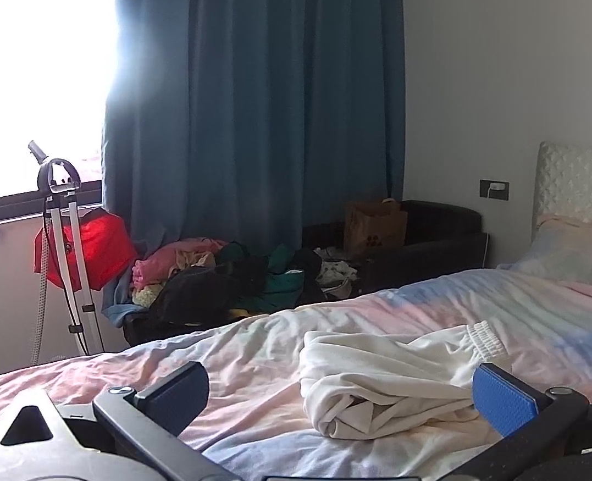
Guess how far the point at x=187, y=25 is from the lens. 1.63 meters.
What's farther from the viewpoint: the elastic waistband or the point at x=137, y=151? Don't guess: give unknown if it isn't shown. The point at x=137, y=151.
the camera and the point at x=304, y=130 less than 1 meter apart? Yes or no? No.
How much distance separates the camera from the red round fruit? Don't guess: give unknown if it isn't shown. unknown
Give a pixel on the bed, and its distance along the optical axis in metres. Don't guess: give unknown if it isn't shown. x=256, y=352, 0.81 meters
